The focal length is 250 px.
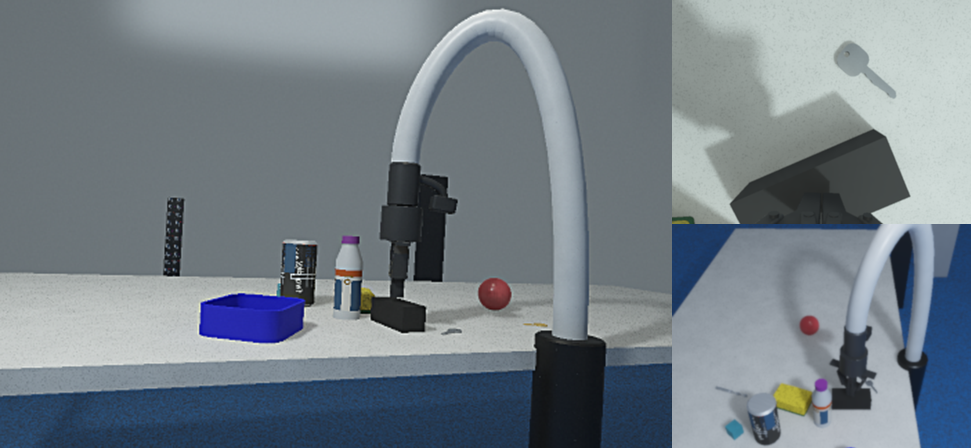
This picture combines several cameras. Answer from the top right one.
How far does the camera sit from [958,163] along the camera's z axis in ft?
0.60

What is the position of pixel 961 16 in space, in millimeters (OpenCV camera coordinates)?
(100, -68, 178)

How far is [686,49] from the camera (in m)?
0.18

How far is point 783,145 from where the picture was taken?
0.18m

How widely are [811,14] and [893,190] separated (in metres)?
0.13

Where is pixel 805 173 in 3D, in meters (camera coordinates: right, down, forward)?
(-0.009, 0.037, 0.146)

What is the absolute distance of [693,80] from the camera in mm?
184

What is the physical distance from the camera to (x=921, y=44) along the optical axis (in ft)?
0.59

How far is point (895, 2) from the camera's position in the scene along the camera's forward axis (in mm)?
178

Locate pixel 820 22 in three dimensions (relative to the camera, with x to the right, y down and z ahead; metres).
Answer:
(0.000, -0.062, 0.180)

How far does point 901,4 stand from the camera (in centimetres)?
17.8

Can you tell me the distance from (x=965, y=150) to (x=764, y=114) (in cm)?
15.4

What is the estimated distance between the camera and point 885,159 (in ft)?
0.47

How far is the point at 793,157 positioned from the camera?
0.19 m

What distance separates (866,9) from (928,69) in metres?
0.06
